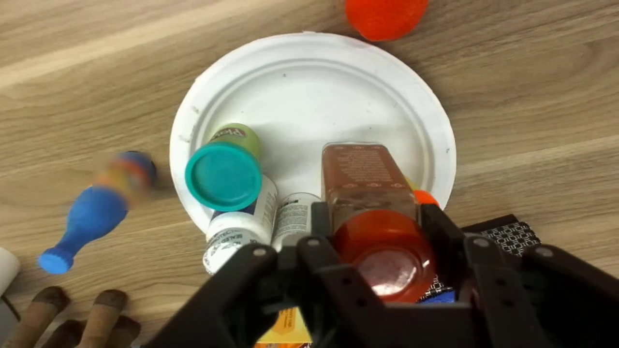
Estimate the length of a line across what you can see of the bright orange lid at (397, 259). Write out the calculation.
True span ≈ 4.1 cm
Edges: (353, 217), (427, 288)
Span in the image = sqrt((427 - 353)^2 + (288 - 217)^2) = 103 px
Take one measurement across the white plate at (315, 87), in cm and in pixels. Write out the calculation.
True span ≈ 19.6 cm
Edges: (170, 140), (445, 113)
Span in the image = sqrt((445 - 170)^2 + (140 - 113)^2) = 276 px
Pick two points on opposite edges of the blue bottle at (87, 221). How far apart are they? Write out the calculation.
True span ≈ 11.1 cm
Edges: (42, 268), (149, 157)
Span in the image = sqrt((149 - 42)^2 + (268 - 157)^2) = 154 px
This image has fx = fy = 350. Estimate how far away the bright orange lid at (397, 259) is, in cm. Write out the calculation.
Depth = focal length * true span / span in the image = 350 * 4.1 / 103 = 13.9 cm
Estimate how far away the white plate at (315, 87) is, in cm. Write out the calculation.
Depth = focal length * true span / span in the image = 350 * 19.6 / 276 = 24.9 cm
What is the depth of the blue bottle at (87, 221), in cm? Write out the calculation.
Depth = focal length * true span / span in the image = 350 * 11.1 / 154 = 25.2 cm
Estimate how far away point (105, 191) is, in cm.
24.5
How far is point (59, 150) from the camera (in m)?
0.292
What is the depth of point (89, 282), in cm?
38.0
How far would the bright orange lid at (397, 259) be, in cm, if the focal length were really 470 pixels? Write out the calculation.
Depth = focal length * true span / span in the image = 470 * 4.1 / 103 = 18.7 cm
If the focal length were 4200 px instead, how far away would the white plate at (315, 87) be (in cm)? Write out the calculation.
Depth = focal length * true span / span in the image = 4200 * 19.6 / 276 = 298.3 cm
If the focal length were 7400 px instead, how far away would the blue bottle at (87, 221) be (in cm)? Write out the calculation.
Depth = focal length * true span / span in the image = 7400 * 11.1 / 154 = 533.4 cm
